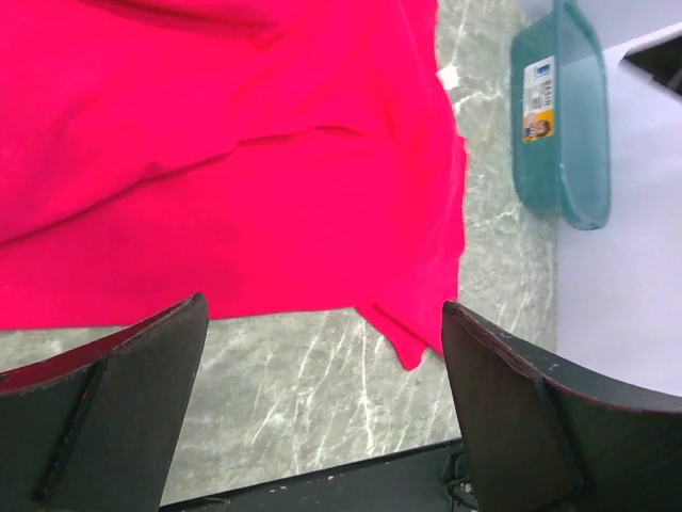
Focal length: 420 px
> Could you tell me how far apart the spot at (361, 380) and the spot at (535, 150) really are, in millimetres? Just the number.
457
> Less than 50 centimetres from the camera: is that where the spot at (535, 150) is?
No.
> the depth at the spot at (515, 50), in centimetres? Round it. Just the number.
69
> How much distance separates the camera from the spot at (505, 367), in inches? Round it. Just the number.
4
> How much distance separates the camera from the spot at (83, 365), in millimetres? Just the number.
84
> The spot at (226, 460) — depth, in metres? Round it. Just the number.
0.31
